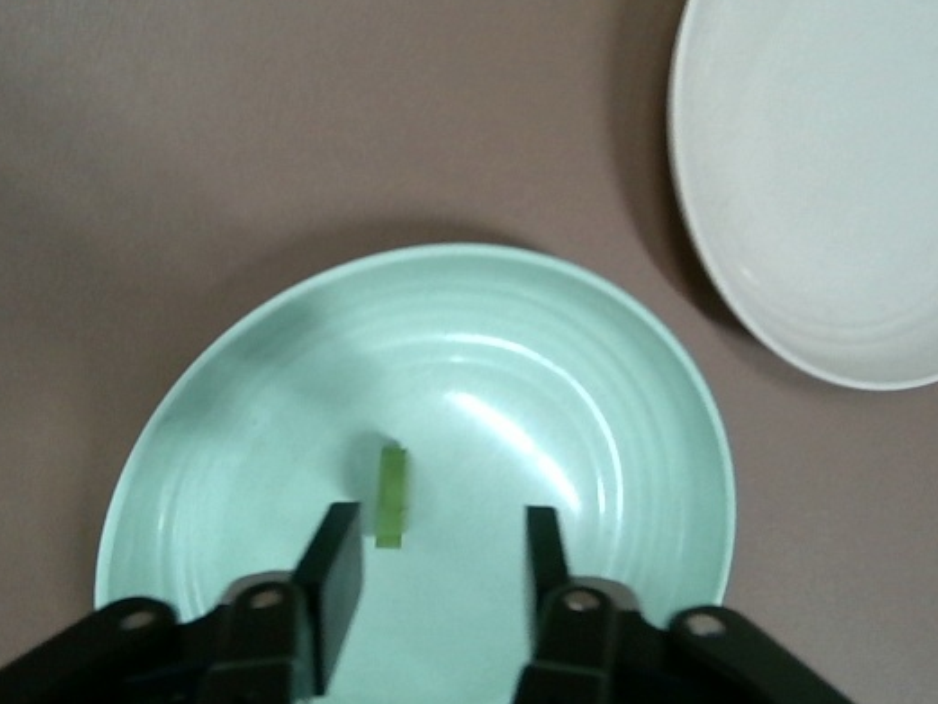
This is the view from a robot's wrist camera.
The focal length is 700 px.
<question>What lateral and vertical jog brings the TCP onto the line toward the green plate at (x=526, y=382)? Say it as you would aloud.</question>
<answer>Two centimetres to the right / three centimetres up</answer>
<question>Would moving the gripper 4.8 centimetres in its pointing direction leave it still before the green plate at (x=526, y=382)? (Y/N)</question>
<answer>Y</answer>
